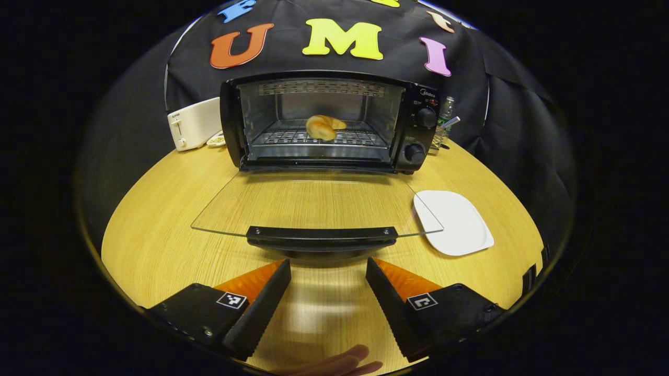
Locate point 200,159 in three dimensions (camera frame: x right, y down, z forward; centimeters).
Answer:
(-32.8, -9.2, 31.2)

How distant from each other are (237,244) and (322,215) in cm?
11.1

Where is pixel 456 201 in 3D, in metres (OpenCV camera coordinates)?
(0.200, 0.019, 0.217)

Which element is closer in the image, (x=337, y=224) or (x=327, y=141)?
(x=337, y=224)

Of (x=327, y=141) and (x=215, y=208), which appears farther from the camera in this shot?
(x=327, y=141)

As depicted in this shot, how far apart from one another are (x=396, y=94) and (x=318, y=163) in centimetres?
17.2

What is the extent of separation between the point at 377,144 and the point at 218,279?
1.026ft

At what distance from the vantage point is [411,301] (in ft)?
0.209

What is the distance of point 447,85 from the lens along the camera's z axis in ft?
1.568

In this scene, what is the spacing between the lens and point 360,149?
27.2 centimetres

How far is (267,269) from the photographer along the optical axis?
0.115 meters

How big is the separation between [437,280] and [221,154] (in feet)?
1.559

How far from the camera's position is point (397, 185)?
0.848 ft

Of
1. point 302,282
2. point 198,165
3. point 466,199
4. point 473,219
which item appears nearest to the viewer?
point 302,282

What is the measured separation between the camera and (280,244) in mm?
128

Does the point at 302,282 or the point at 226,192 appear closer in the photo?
the point at 302,282

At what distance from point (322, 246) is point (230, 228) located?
4.97 inches

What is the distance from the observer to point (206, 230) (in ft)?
0.544

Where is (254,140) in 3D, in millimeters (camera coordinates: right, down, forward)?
(-138, -103, 262)

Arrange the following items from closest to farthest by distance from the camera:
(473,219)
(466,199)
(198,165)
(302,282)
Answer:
1. (302,282)
2. (473,219)
3. (466,199)
4. (198,165)

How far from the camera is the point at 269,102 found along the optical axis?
30.5 cm

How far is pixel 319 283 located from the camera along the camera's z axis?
135 millimetres
